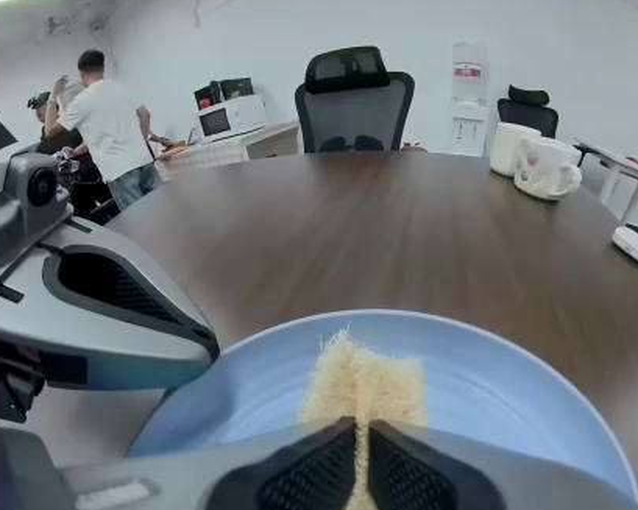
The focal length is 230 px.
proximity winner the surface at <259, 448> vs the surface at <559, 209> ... The surface at <259, 448>.
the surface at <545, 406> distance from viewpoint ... 0.069 m.
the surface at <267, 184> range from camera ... 0.476 m.
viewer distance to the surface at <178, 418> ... 0.104 m.
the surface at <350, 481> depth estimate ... 0.081 m.
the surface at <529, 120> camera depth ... 1.482 m.
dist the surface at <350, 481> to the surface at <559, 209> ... 0.443 m.
